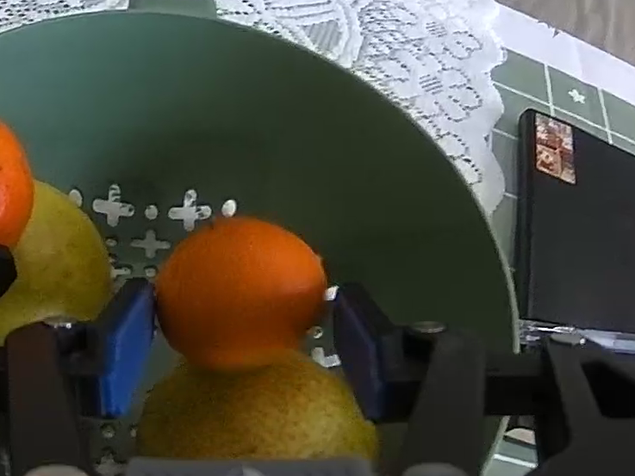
1. For the smoother orange seen at (239,292), is its width over 0.6 inches?
A) No
B) Yes
B
2. In this image, which is closer: the smoother orange seen at (239,292) or the green fruit seen at (63,256)?
A) the green fruit
B) the smoother orange
B
3. Give the 3D distance separating the green fruit seen at (63,256) and the smoother orange seen at (239,292).
A) 1.4 inches
B) 0.7 inches
C) 3.0 inches
D) 0.3 inches
C
